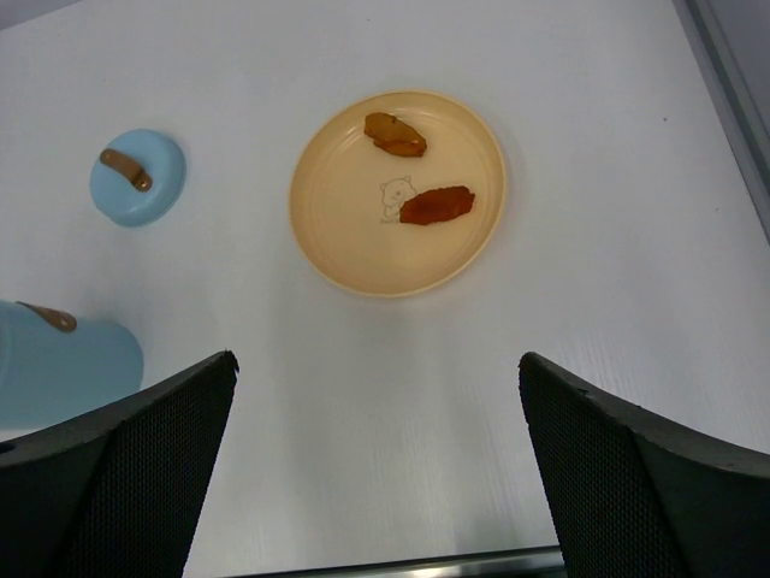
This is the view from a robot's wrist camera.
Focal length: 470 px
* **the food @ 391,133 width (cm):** 3
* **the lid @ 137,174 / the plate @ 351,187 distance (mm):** 229
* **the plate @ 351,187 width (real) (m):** 0.20
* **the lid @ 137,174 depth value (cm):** 49
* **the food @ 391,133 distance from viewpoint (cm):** 44
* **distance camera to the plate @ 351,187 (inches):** 18
